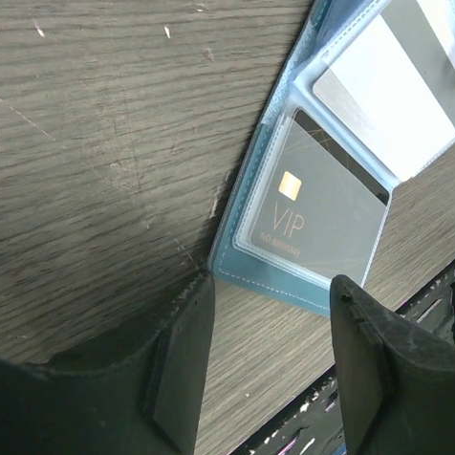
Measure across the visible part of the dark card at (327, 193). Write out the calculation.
Physical size: about 5.3 cm
Edge pixels: (301, 266), (344, 150)
Apparent size = sqrt((344 - 301)^2 + (266 - 150)^2) = 124 px
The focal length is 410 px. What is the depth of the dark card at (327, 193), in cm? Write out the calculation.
Distance = focal length * physical size / apparent size = 410 * 5.3 / 124 = 17.5 cm
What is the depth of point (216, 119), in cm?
13.8
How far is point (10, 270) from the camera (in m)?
0.105
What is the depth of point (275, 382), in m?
0.198
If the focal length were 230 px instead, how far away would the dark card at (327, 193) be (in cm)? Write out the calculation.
Distance = focal length * physical size / apparent size = 230 * 5.3 / 124 = 9.8 cm
